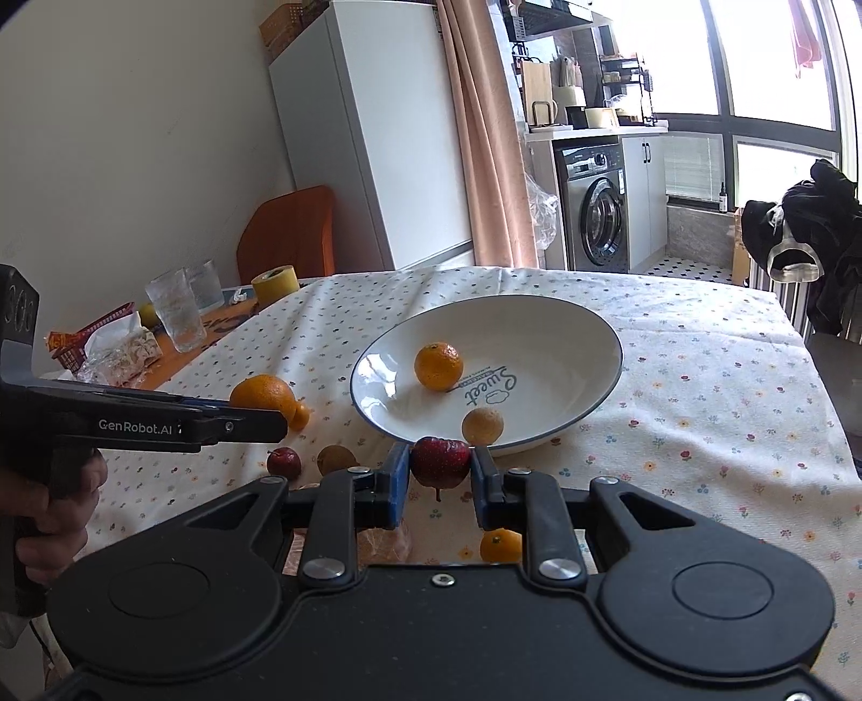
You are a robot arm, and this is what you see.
Query: If this photo were mirrored by mistake, on which side of the yellow tape roll would the yellow fruit seen at (438, 366) appear, right or left?
[A] left [B] right
Result: [A]
Query: Sweeping your gaze from the left side of the picture, which of the yellow tape roll or the yellow fruit seen at (438, 366) would you notice earlier?
[A] the yellow tape roll [B] the yellow fruit
Result: [A]
Query: If the lens is focused on the yellow tape roll, should I tell the photographer to turn the focus farther or nearer to sharpen the brown fruit seen at (333, 458)?
[A] nearer [B] farther
Result: [A]
Query: Suppose a sound pulse were emitted from the camera. Which would it hit sooner, the yellow tape roll or the yellow fruit seen at (438, 366)?
[A] the yellow fruit [B] the yellow tape roll
Result: [A]
